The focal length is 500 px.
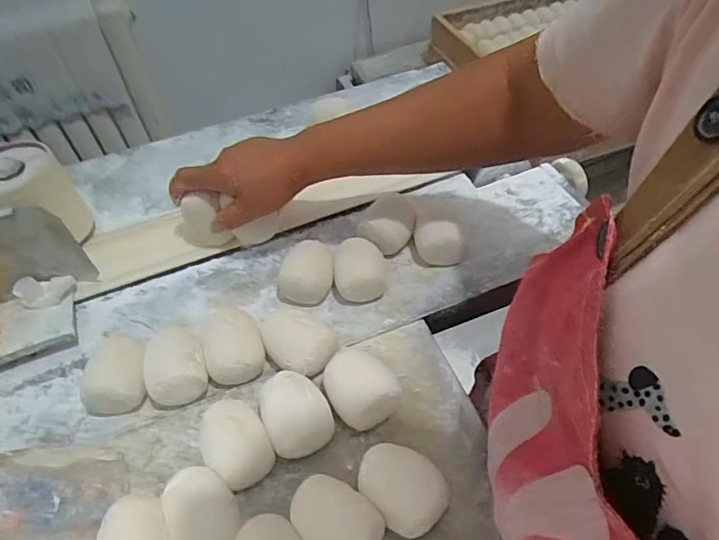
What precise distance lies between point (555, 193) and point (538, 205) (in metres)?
0.029

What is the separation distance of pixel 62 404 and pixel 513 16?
1.416 m

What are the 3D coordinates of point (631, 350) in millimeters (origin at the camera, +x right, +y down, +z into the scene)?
(120, 36, 220)

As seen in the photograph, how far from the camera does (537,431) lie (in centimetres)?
31.2

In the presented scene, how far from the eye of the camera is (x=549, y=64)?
0.317 metres

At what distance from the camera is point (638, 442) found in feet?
0.719

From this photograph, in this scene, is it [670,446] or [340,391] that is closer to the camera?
[670,446]

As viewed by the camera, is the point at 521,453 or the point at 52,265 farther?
the point at 52,265

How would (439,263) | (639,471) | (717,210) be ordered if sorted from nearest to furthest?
1. (717,210)
2. (639,471)
3. (439,263)

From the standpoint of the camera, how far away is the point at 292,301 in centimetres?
49.5

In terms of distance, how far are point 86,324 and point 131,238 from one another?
113 mm

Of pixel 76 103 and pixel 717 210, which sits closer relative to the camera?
pixel 717 210

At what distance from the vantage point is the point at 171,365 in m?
0.405

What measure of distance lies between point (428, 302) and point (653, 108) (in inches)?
10.82

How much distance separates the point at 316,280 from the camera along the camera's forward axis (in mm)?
466

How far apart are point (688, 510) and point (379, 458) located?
0.667 ft

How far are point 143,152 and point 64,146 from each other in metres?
0.700

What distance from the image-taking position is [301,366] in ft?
1.362

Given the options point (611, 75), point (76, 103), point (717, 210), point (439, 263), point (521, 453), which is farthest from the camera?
point (76, 103)

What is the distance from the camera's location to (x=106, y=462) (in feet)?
1.264

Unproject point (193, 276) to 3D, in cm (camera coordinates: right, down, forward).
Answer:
(-17.4, 0.7, 52.2)

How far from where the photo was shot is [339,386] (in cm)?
39.3

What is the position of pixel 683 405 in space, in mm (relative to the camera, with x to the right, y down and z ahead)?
(131, 54, 201)
